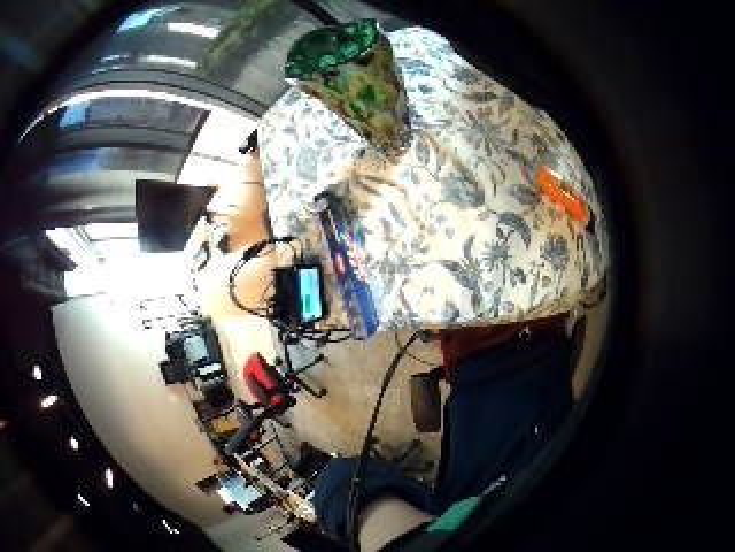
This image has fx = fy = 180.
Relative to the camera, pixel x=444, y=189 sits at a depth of 9.9 in.
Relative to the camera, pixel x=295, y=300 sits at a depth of 15.0 in.
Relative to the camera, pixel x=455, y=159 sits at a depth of 8.8 in.
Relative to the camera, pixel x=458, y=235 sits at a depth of 10.0 in.
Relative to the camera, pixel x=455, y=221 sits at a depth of 9.9 in.
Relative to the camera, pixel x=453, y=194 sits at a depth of 9.6 in.
